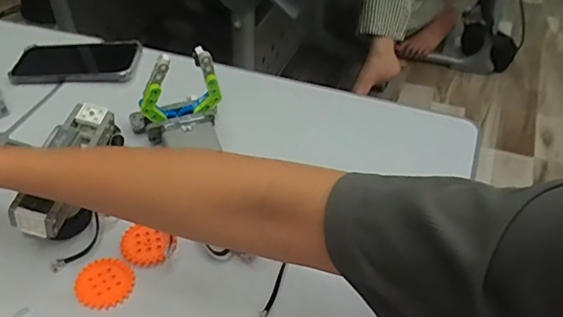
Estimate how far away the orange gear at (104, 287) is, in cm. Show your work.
Endpoints: (74, 284), (135, 284)
Actual span ≈ 5.3 cm
Span in pixels = 135 - 74 = 61 px
Focal length ≈ 510 px
Depth = focal length × actual span / span in pixels = 510 × 5.3 / 61 = 44.3 cm
